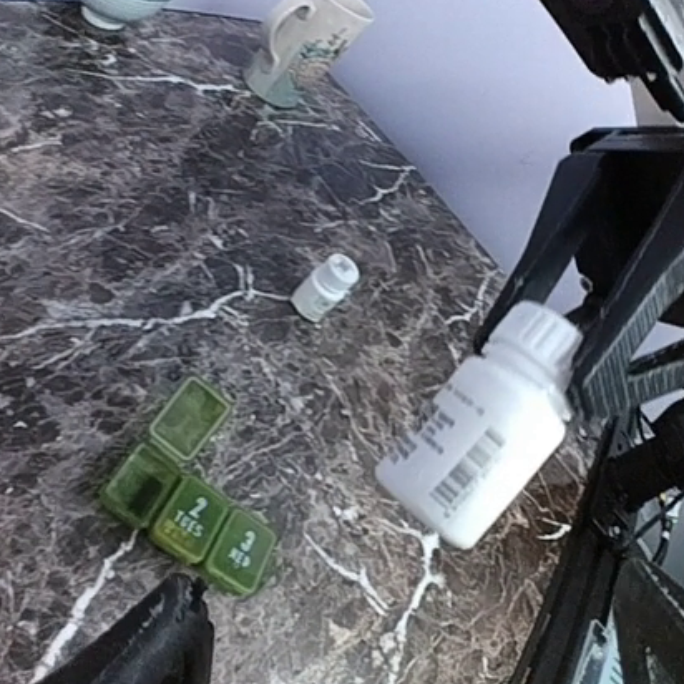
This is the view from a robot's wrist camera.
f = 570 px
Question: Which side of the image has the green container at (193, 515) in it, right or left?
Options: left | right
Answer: left

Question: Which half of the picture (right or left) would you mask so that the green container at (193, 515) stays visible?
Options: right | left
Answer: right

